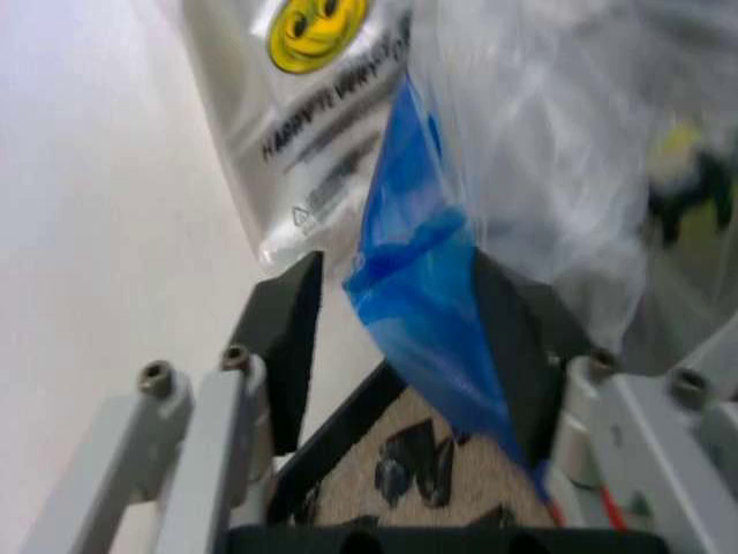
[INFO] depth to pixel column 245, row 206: 37.0 centimetres
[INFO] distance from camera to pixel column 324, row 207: 41.7 centimetres
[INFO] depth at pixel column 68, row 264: 34.2 centimetres
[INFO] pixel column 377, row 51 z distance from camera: 39.2 centimetres
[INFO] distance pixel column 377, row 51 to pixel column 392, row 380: 31.0 centimetres
